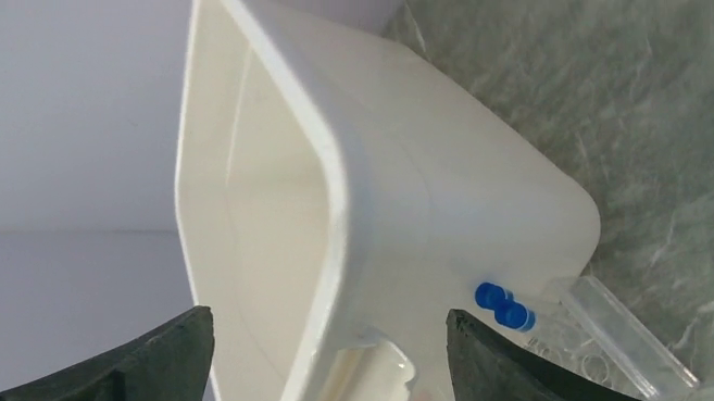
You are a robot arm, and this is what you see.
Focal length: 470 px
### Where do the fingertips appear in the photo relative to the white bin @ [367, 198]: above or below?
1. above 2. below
2

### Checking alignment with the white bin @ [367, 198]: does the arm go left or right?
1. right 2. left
1

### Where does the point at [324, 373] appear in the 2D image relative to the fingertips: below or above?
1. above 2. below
2

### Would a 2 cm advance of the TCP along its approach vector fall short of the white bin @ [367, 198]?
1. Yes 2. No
1

